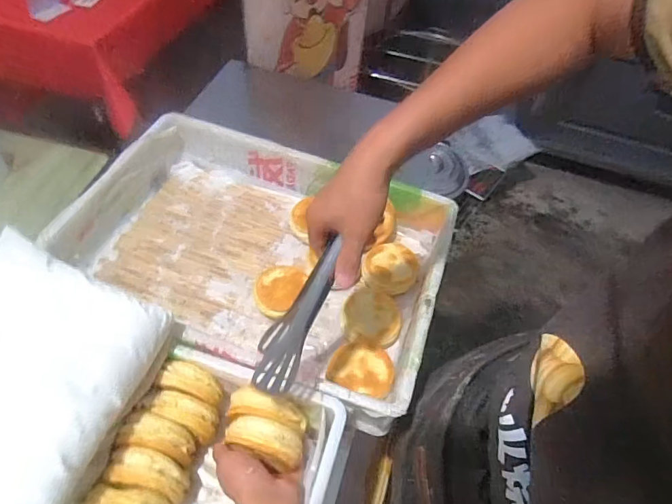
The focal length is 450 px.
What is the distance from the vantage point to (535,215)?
87.41 inches

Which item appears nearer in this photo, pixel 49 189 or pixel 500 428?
pixel 500 428

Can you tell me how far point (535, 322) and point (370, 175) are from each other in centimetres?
168.2

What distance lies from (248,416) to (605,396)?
40.4 cm

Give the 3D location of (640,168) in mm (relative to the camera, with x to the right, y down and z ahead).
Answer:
(1494, -412, 2191)

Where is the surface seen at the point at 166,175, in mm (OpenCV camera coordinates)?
(-347, -156, 913)

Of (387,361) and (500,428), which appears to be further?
(387,361)

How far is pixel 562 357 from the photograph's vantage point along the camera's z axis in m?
0.324

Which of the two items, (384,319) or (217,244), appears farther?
(217,244)

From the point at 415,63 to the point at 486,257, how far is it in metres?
0.972

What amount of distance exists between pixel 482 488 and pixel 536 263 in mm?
1800

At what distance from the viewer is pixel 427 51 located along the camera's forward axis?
214.7 centimetres

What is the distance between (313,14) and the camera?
134.4 centimetres

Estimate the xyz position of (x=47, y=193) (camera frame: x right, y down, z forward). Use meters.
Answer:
(-0.911, -0.186, 1.411)

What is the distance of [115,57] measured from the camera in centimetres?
170.5

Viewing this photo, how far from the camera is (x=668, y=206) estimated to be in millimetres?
2176

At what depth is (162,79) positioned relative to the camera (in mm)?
1752

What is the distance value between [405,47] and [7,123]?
175.0 cm

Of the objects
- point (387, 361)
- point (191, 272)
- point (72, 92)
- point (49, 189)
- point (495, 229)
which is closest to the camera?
point (387, 361)

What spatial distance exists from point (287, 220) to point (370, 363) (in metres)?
0.350

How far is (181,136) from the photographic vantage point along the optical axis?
2.872ft

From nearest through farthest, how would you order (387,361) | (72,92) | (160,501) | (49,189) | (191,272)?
(160,501)
(387,361)
(191,272)
(49,189)
(72,92)

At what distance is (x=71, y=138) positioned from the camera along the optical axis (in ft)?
6.461
